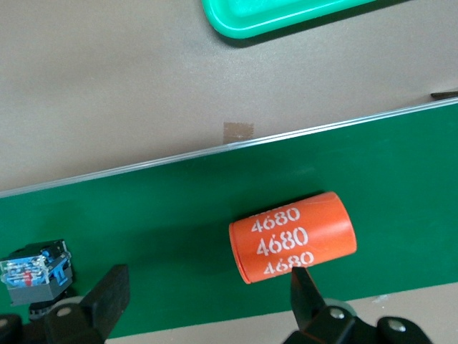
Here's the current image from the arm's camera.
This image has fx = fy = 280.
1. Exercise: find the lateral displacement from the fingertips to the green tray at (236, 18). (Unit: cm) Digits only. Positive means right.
1.7
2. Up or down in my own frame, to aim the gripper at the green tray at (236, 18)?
up
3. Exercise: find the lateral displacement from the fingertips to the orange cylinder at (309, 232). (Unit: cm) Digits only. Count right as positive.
6.4
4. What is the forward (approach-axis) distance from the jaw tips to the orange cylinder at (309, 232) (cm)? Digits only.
2.4
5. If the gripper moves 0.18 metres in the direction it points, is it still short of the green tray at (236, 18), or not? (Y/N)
N
